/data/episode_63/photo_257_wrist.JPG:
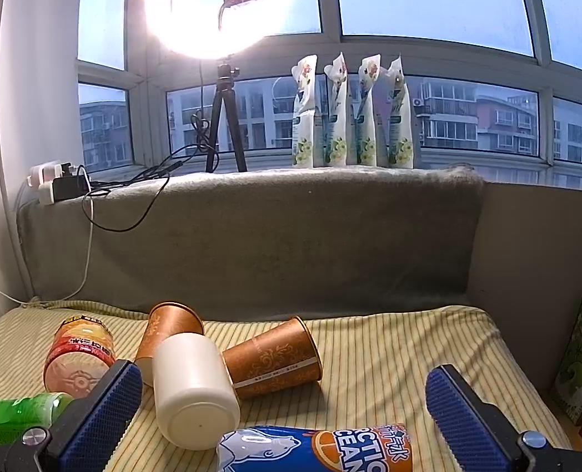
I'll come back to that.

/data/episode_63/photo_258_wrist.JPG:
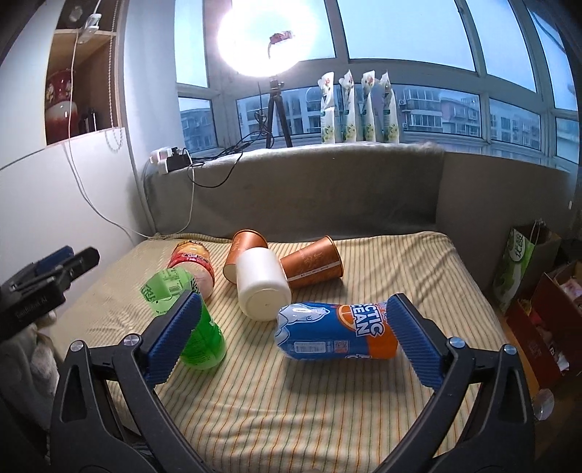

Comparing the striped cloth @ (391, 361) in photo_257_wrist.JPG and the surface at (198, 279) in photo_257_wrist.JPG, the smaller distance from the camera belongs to the striped cloth @ (391, 361) in photo_257_wrist.JPG.
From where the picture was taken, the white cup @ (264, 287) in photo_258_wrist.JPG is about 26.5 centimetres away.
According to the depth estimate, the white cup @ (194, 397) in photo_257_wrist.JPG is 22.9 centimetres from the camera.
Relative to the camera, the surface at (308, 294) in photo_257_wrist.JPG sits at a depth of 50.4 centimetres.
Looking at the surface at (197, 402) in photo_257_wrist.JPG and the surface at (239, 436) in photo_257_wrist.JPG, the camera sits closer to the surface at (239, 436) in photo_257_wrist.JPG.
